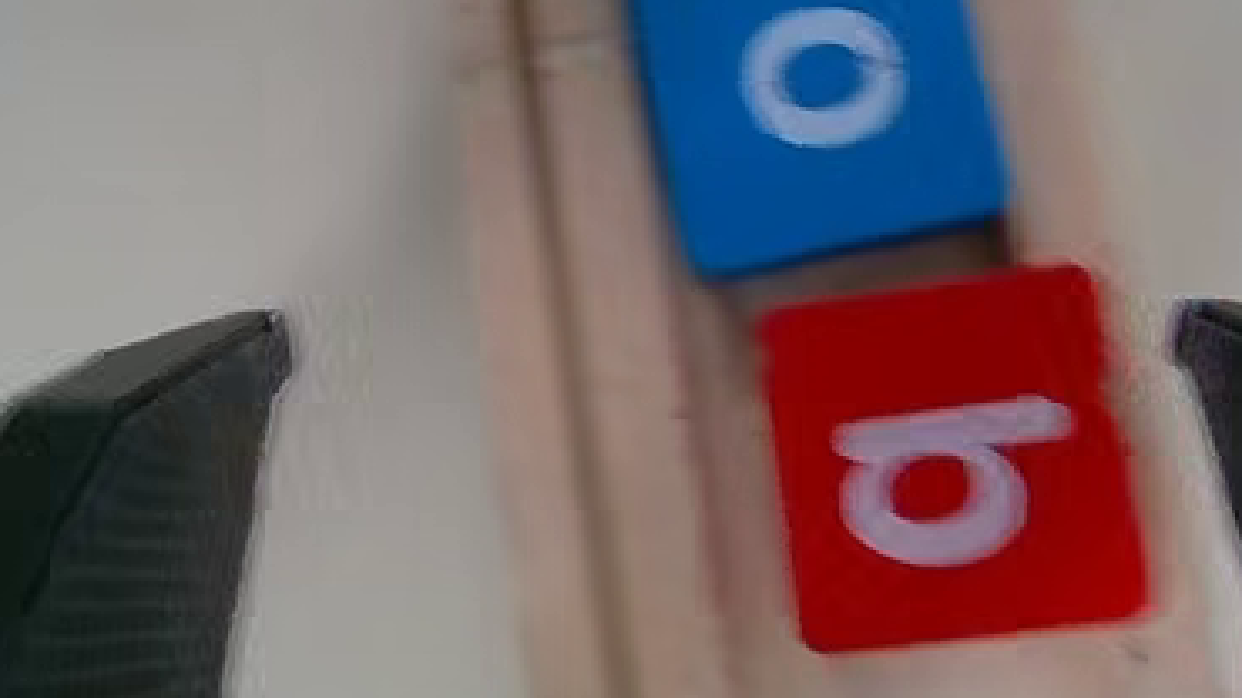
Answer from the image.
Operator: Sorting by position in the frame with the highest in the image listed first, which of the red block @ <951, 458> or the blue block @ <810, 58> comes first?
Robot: The blue block
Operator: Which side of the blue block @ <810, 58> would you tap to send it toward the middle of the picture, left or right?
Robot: Right
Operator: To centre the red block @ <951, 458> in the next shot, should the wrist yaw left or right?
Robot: Right
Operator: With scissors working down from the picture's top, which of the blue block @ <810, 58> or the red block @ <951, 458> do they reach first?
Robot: The blue block
